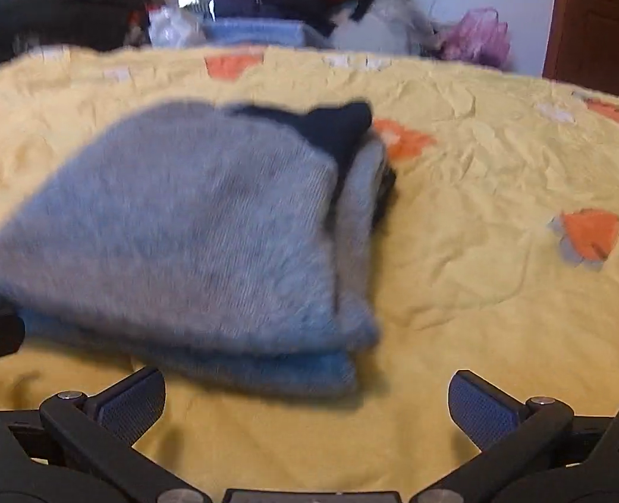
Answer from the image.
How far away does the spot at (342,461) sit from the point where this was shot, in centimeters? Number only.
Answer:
15
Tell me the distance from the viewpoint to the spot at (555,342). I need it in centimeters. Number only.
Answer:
19
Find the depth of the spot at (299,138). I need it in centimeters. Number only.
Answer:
28
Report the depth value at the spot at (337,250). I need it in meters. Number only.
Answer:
0.20
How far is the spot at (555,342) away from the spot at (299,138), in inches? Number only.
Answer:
8
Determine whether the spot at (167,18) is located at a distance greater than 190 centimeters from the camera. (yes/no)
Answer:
no
